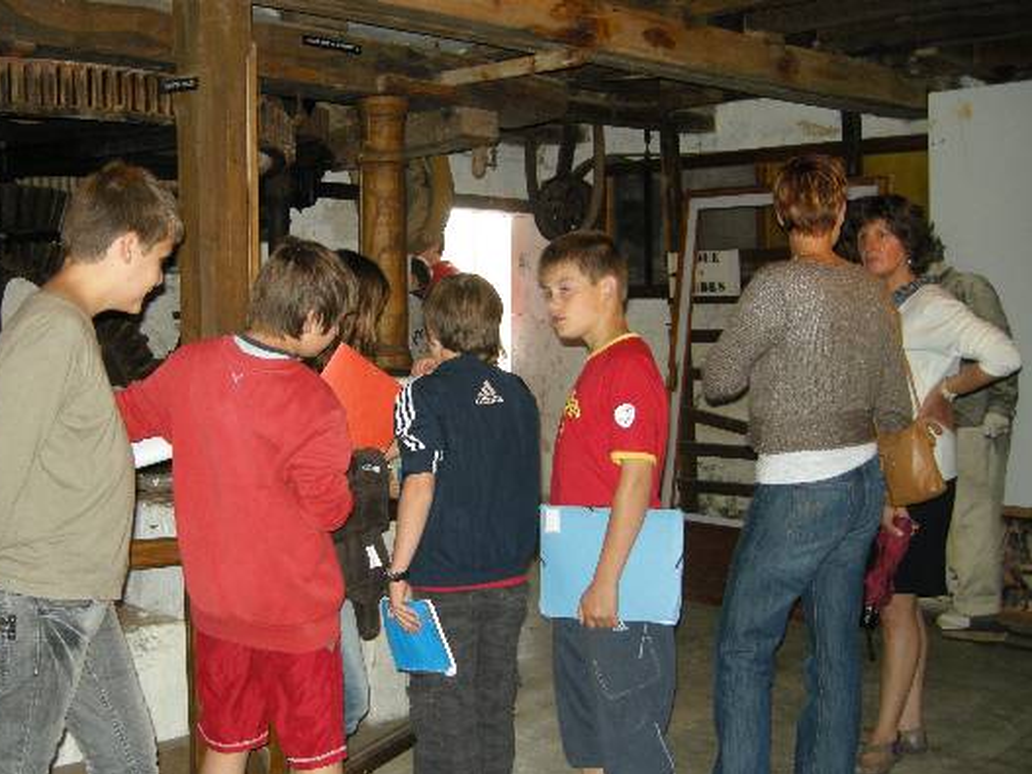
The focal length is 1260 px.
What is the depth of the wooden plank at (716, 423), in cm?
755.3
